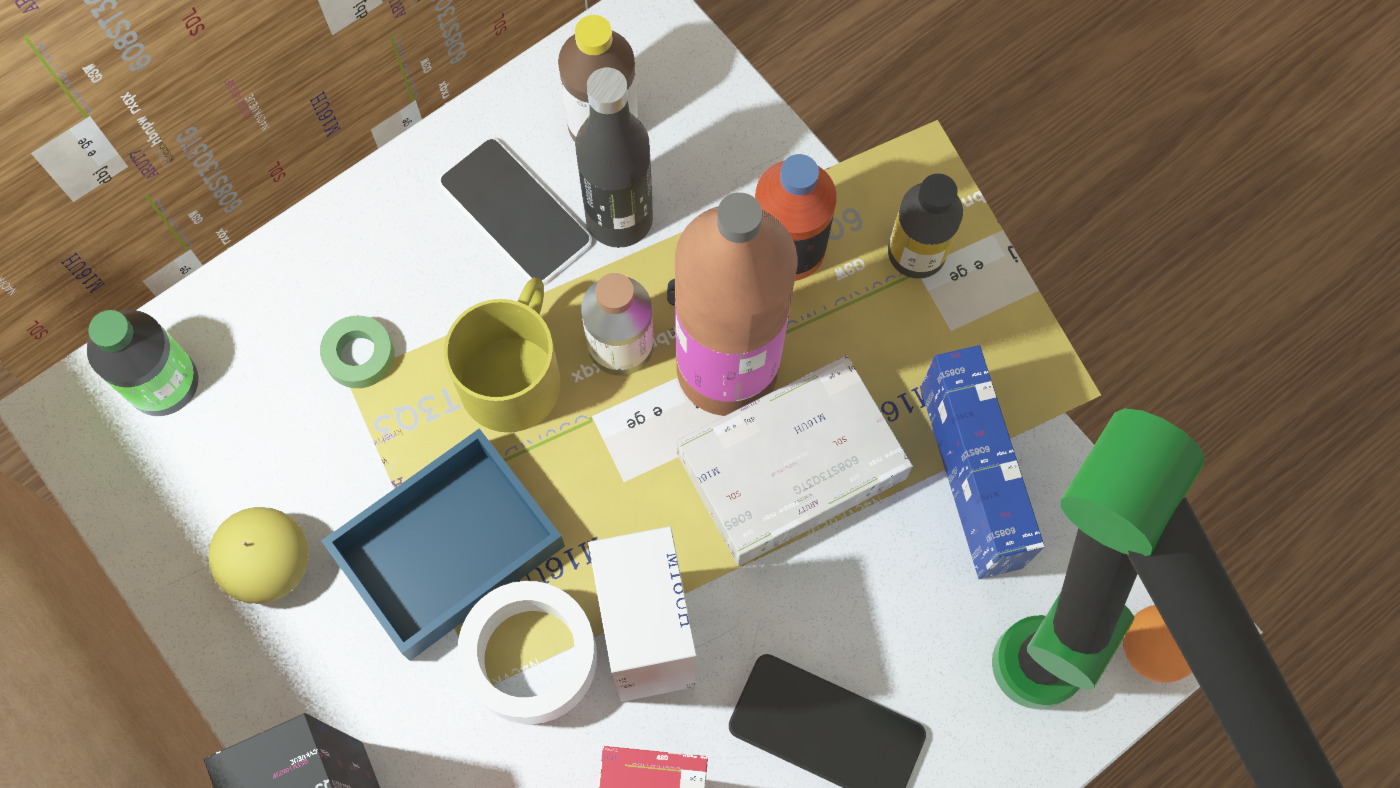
pixel (1009, 478) distance from viewpoint - 1.20 m.
pixel (1009, 478) ↔ the box seen at (644, 613) distance - 0.32 m.
pixel (473, 371) → the bottle seen at (732, 303) length - 0.32 m.
the box seen at (644, 613) camera distance - 1.08 m.
direct distance pixel (454, 167)–pixel (579, 753) - 0.52 m.
camera range to the bottle seen at (732, 303) - 1.07 m.
pixel (850, 115) / pixel (429, 641) distance - 1.42 m.
camera range to pixel (429, 641) - 1.23 m.
